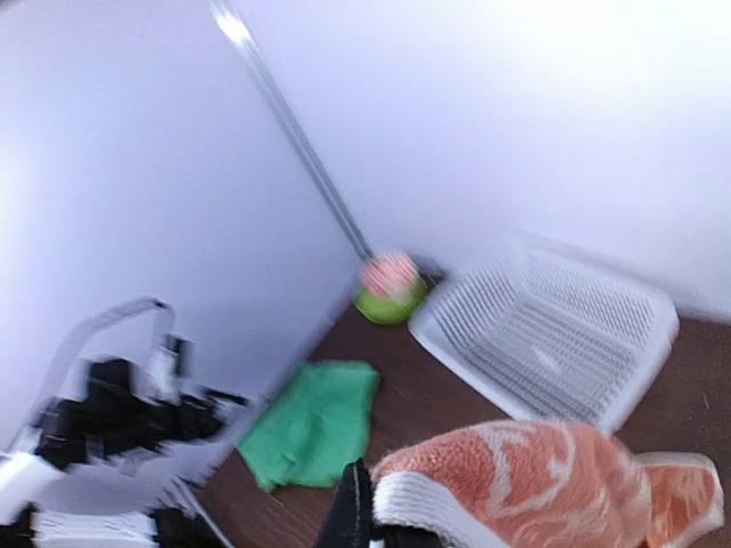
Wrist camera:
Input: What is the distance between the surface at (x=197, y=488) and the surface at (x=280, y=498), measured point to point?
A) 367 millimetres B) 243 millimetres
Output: B
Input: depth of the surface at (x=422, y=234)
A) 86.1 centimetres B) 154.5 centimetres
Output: A
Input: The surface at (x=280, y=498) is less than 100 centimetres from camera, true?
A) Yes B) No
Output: A
